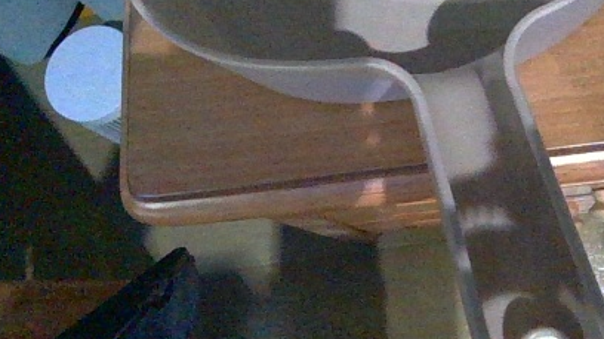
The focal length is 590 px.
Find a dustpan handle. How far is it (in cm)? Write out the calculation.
Pixel: (524, 274)
Endpoints: (465, 310), (592, 270)
Span in pixels = sqrt((592 - 465)^2 + (310 - 270)^2) = 133 px
Real span: about 2.9 cm
Depth = focal length * real span / span in pixels = 590 * 2.9 / 133 = 12.9 cm
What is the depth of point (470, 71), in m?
0.165
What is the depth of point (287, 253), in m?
0.740
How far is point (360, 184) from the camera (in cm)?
22.5
